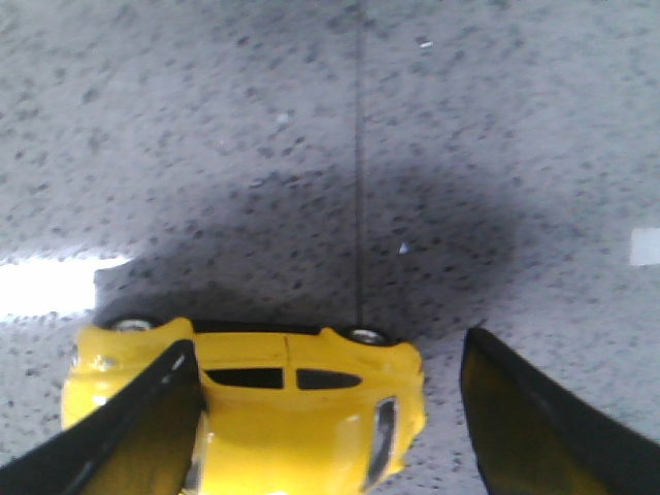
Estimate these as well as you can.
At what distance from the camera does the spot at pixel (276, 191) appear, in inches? 6.0 in
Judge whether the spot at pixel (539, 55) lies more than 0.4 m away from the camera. no
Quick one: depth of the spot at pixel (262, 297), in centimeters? 15.7 cm
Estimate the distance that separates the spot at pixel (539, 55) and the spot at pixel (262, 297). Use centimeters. 11.5 cm
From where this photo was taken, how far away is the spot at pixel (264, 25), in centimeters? 14.4 cm
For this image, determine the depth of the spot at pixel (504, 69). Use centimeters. 15.9 cm
